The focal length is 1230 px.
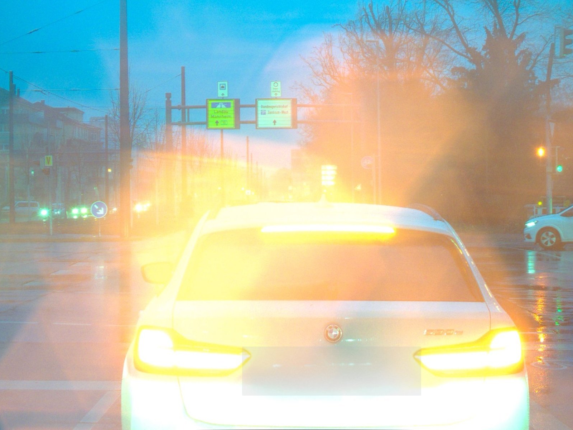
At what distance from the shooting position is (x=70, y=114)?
4886 centimetres

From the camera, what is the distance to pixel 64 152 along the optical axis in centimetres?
4873

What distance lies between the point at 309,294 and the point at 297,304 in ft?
0.23

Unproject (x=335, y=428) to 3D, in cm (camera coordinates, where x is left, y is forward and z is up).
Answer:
(-19, 485, -84)

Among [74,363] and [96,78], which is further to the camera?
[96,78]

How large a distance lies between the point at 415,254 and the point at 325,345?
0.51 m

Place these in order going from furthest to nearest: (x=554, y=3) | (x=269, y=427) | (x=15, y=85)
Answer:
1. (x=15, y=85)
2. (x=554, y=3)
3. (x=269, y=427)

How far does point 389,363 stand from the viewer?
4875mm

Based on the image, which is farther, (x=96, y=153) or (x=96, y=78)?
(x=96, y=153)

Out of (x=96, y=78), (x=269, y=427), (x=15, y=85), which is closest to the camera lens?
(x=269, y=427)

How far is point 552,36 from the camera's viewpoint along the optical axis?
54.5ft

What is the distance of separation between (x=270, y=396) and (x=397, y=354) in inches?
20.9

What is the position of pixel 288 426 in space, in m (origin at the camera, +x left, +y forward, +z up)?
(-0.01, 4.84, -0.83)

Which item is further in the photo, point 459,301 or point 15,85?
point 15,85

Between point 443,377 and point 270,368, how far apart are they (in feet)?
2.28

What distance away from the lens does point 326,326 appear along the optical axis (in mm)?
4874

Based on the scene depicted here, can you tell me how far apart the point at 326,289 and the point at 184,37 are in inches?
2558

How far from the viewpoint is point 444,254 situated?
486cm

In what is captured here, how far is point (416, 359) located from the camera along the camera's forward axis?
487cm

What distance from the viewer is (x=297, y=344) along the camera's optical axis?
485 centimetres

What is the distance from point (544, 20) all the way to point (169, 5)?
53520 millimetres

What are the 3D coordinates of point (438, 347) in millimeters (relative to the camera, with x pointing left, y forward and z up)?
(-602, 4859, -521)

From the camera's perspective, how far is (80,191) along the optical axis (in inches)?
1758
